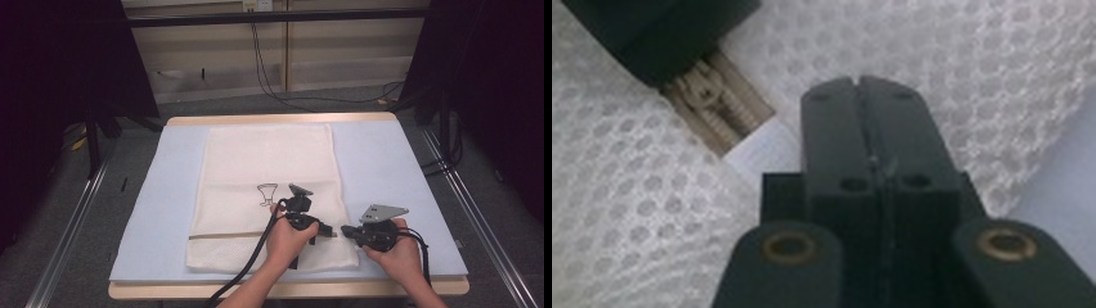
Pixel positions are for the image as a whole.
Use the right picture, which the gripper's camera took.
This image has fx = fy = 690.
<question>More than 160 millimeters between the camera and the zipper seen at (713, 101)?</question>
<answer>No.</answer>
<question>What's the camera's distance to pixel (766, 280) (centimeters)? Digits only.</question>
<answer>6.3</answer>
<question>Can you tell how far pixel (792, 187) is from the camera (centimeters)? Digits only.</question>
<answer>8.3</answer>
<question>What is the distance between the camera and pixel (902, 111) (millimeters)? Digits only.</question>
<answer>89</answer>
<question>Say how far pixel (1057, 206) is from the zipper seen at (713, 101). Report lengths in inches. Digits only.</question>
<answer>2.4</answer>
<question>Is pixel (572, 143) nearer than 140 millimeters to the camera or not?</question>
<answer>Yes.</answer>
